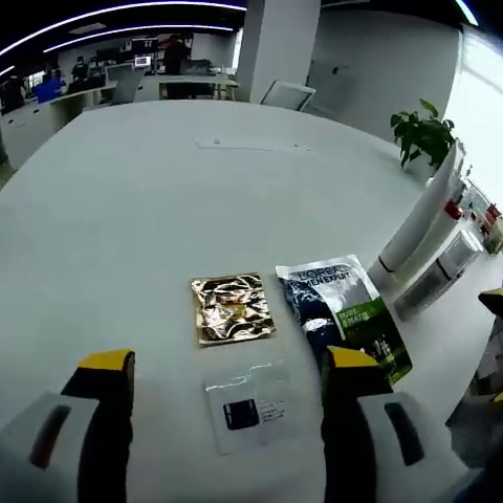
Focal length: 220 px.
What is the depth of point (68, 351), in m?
0.14
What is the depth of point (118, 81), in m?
1.41
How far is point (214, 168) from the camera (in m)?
0.35
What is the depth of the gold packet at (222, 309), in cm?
19.2
